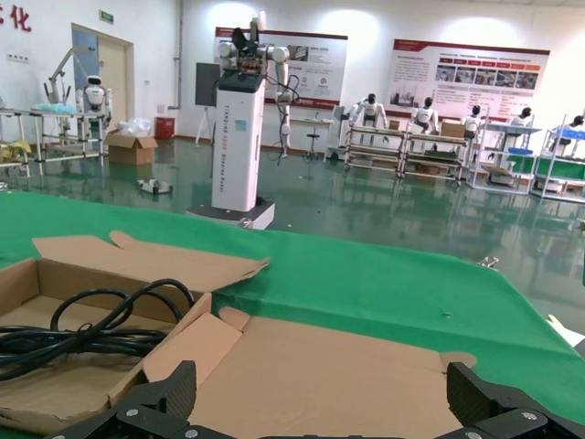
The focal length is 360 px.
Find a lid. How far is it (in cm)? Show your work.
Location: (206, 272)
Edges: (36, 247), (246, 278)
Size in pixels = sqrt((246 - 36)**2 + (278 - 247)**2) = 212 px
True size ~ 29.3 cm
Distance = focal length * true size / size in pixels = 360 * 29.3 / 212 = 49.8 cm
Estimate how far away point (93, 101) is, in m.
4.97
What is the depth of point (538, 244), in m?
3.53
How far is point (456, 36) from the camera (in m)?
5.86
